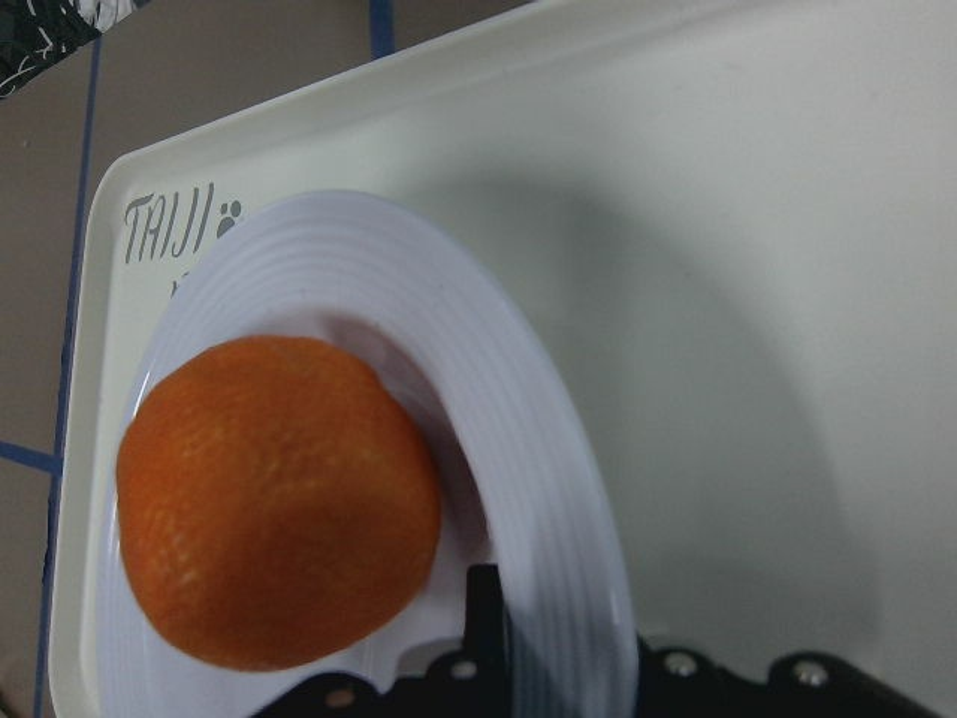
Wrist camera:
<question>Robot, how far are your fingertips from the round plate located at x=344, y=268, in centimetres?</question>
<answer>9.1</answer>
